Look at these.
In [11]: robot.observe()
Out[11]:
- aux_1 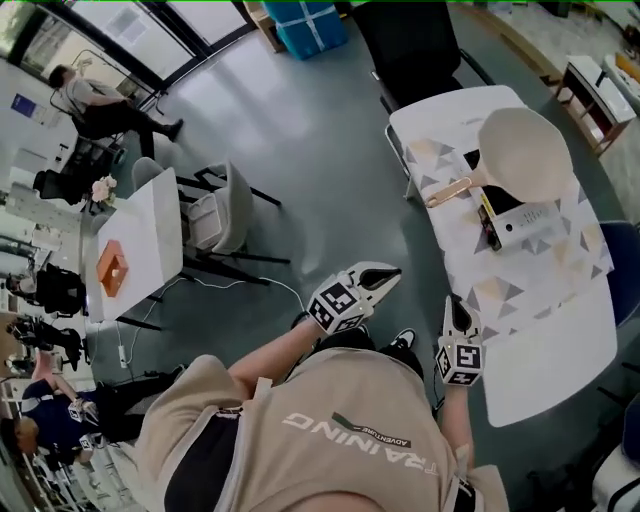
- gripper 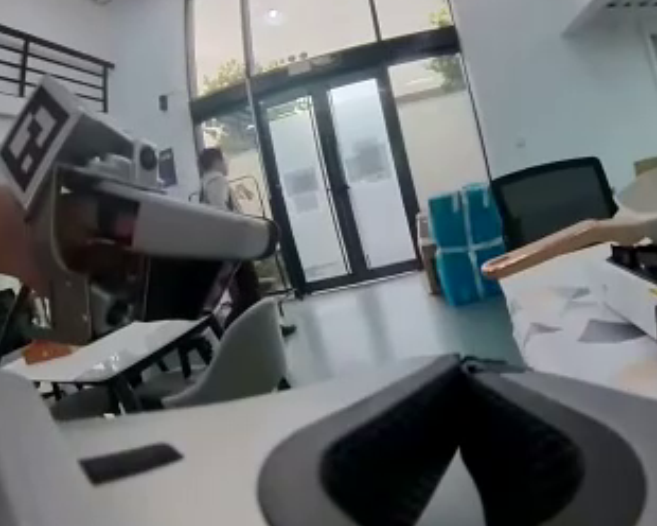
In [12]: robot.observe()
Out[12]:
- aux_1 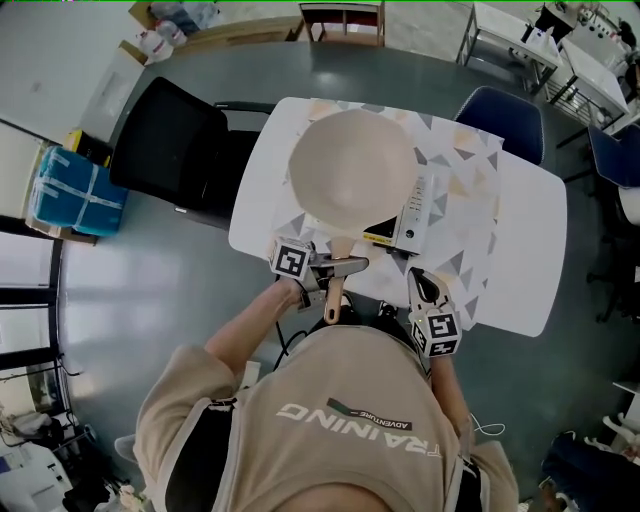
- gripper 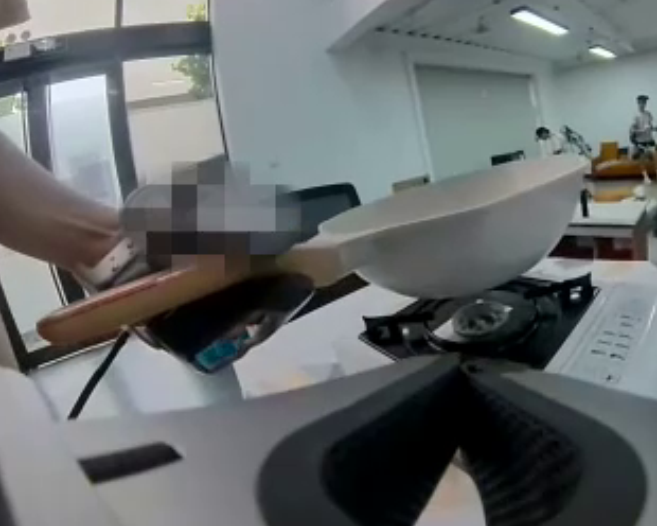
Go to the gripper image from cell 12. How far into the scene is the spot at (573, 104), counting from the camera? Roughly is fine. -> 4.2 meters
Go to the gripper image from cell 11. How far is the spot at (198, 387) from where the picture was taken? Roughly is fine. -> 0.9 meters
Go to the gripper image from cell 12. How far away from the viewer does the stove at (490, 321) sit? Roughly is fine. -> 0.3 meters
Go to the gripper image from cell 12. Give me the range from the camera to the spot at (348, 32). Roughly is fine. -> 2.9 meters
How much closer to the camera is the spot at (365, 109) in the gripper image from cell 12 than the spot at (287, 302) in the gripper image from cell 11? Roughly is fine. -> 0.5 meters
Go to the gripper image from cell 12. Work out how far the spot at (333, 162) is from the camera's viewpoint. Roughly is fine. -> 3.6 meters
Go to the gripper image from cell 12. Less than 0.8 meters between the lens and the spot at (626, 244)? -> No
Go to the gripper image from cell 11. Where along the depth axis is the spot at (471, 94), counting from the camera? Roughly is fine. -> 3.0 meters
